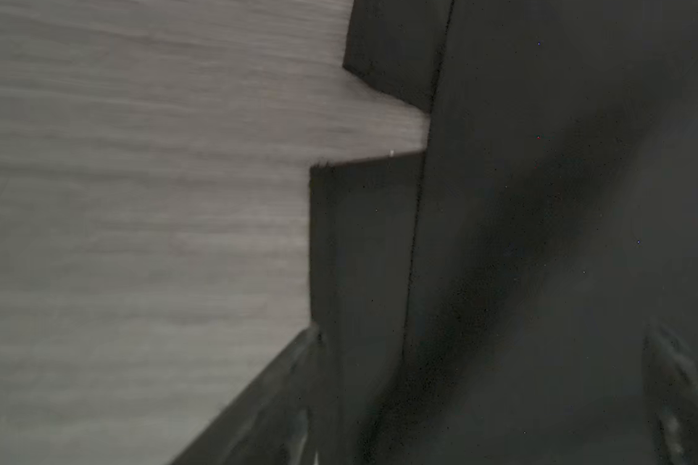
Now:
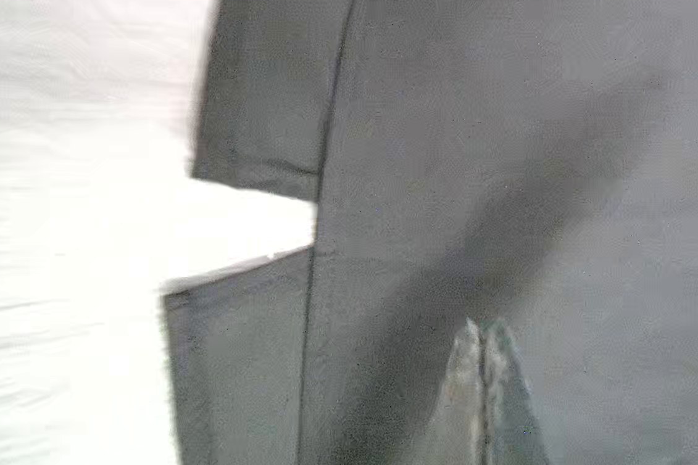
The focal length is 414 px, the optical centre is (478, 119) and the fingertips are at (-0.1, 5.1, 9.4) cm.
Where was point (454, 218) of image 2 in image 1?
[544, 134]
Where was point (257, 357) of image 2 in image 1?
[376, 230]
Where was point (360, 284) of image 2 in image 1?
[462, 185]
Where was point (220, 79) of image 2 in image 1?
[364, 13]
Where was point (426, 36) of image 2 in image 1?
out of view
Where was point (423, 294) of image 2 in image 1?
[514, 196]
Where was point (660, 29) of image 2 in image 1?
out of view
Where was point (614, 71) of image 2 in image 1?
[686, 31]
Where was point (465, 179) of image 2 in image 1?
[554, 103]
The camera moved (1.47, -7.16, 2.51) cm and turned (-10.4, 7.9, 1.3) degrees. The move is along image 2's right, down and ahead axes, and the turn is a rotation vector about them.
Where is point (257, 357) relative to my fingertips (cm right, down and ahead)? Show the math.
Match in image 1: (376, 230)
Lens distortion: small
With the camera's turn undone = (376, 230) rotated by (10.4, -7.9, -1.3) degrees = (319, 158)
Parallax in y = 158 - 357 = -199 px
Pixels from centre = 158 - 119 = 39 px
Depth = (focal length * move down - pixels from centre * move ahead) / parallax = (414 * (-7.16) - 39 * 2.51) / (-199) = (-2964.24 - 97.89) / (-199) = -3062.13 / (-199) = 15.4 cm
Right of the camera ~ -8.3 cm
Down from the camera ~ 8.3 cm
From the fingertips = (right, down, depth) - fingertips = (-8.3, 8.3, 15.4) - (-0.1, 5.1, 9.4) = (-8.2, 3.2, 6.0) cm
Would the fingertips close on that exact spot? no
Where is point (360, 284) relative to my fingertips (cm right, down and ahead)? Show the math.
Match in image 1: (462, 185)
Lens distortion: small
With the camera's turn undone = (462, 185) rotated by (10.4, -7.9, -1.3) degrees = (405, 111)
Parallax in y = 111 - 284 = -173 px
Pixels from centre = 111 - 119 = -8 px
Depth = (focal length * move down - pixels from centre * move ahead) / parallax = (414 * (-7.16) - (-8) * 2.51) / (-173) = (-2964.24 - (-20.08)) / (-173) = -2944.16 / (-173) = 17.0 cm
Right of the camera ~ -4.9 cm
Down from the camera ~ 6.4 cm
From the fingertips = (right, down, depth) - fingertips = (-4.9, 6.4, 17.0) - (-0.1, 5.1, 9.4) = (-4.8, 1.3, 7.6) cm
Would the fingertips close on that exact spot? no
